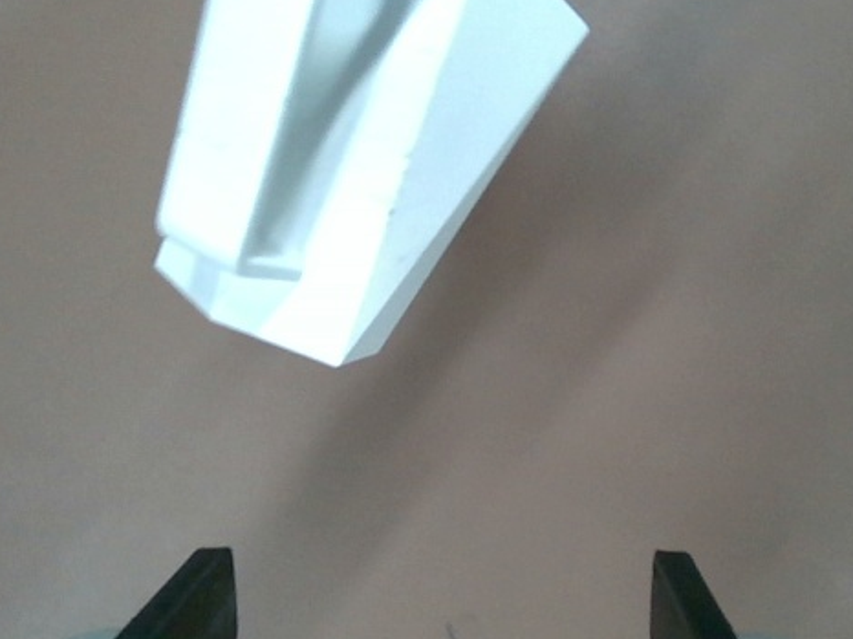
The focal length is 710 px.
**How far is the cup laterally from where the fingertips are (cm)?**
Estimate: 2.8 centimetres to the left.

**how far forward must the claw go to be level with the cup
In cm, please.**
Around 5.0 centimetres to go.

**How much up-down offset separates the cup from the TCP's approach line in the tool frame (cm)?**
Looks like 11.8 centimetres up.

